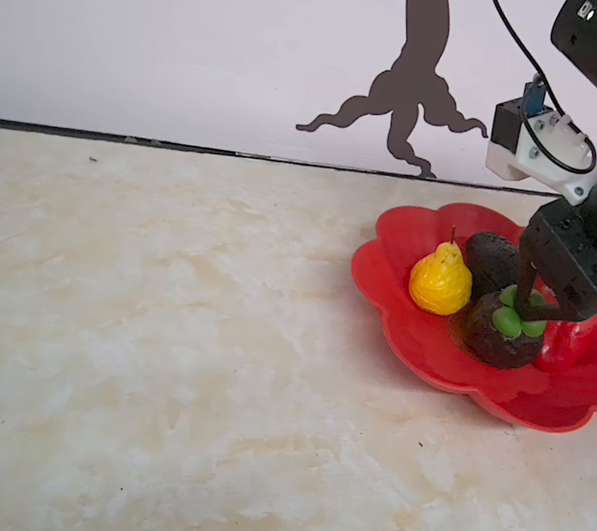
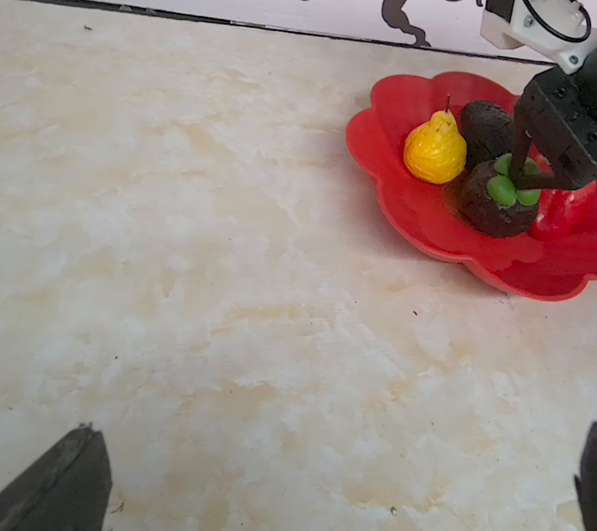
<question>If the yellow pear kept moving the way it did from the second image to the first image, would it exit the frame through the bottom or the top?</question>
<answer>the bottom</answer>
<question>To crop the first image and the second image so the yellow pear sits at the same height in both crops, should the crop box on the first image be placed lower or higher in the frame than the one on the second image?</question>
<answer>lower</answer>
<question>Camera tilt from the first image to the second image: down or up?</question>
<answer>down</answer>
